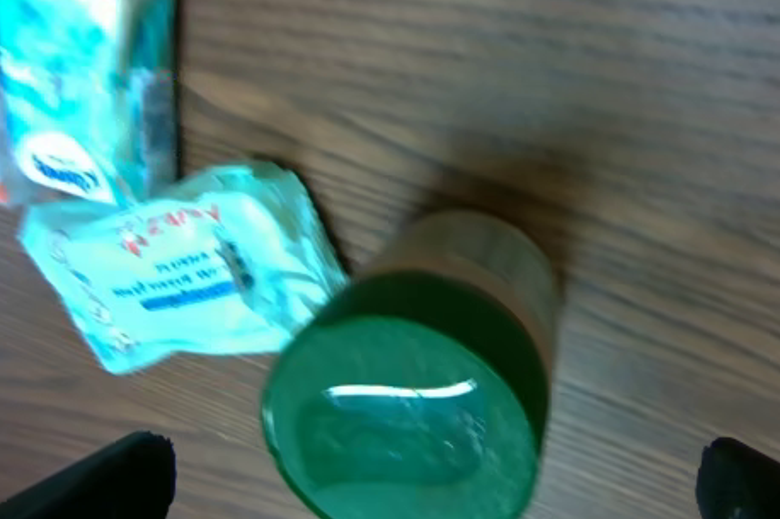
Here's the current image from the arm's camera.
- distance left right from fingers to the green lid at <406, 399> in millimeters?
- 6 mm to the left.
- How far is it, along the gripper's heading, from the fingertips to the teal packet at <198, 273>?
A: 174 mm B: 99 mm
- B
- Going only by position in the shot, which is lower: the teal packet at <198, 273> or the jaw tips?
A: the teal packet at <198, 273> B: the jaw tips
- B
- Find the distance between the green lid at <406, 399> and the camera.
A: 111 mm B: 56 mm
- A
